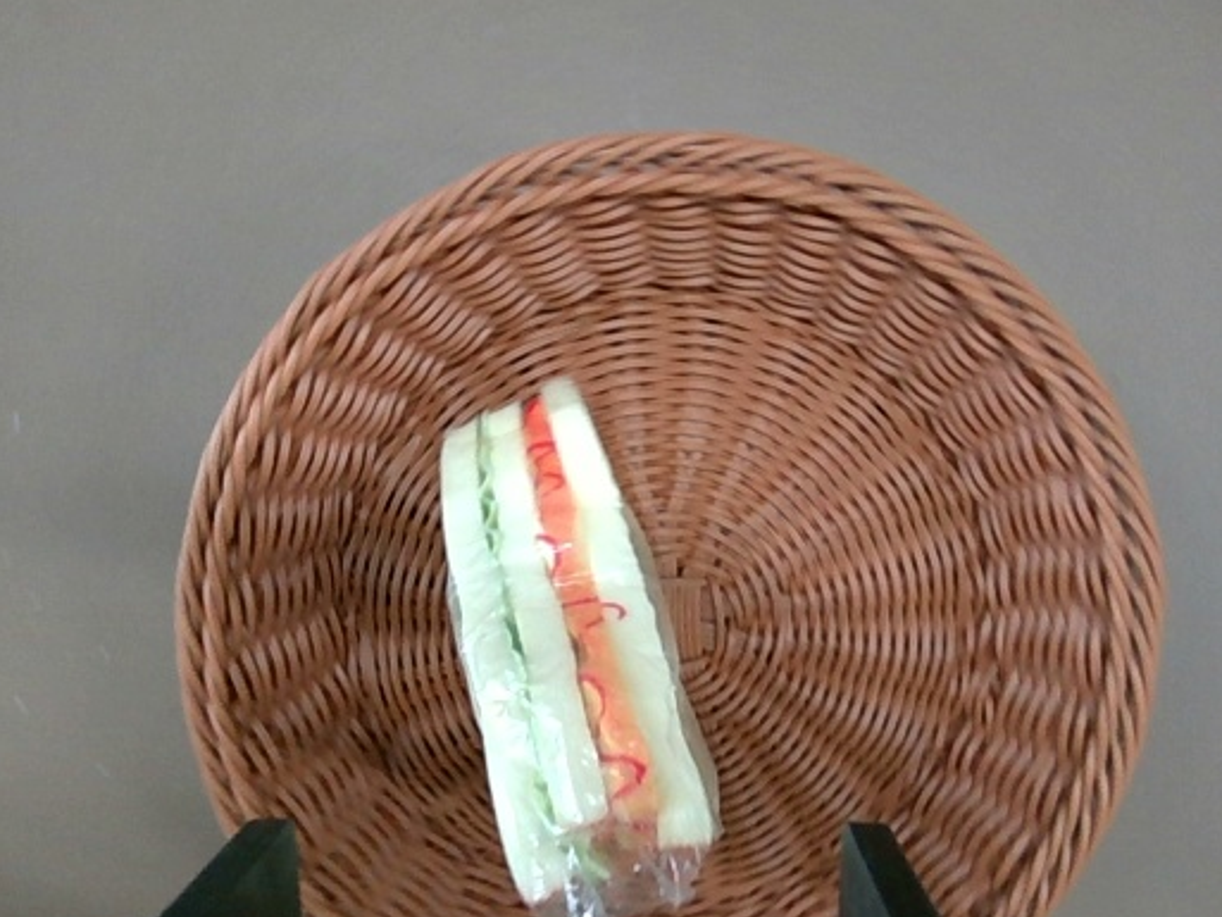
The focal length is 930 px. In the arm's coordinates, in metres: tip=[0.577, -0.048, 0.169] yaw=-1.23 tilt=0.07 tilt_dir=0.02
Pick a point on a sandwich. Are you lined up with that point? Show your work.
Sandwich: at (568, 658)
Going straight down, the gripper lands at: (589, 719)
Offset right in the image ~ -0.005 m
Offset up in the image ~ 0.015 m
Image right, in the arm's axes = (cos(yaw), sin(yaw)) = (cos(-1.23), sin(-1.23)) = (0.334, -0.942)
Image up, in the arm's axes = (-sin(yaw), cos(yaw)) = (0.942, 0.334)
Move = offset right * image right + offset up * image up = -0.005 * (0.334, -0.942) + 0.015 * (0.942, 0.334) = (0.012, 0.010) m
Target = tip + move = (0.577, -0.048) + (0.012, 0.010) = (0.589, -0.038) m
Length of the move = sqrt(0.012**2 + 0.010**2) = 0.016 m
Lined up (within 0.02 m)? 0.016 < 0.02, so yes
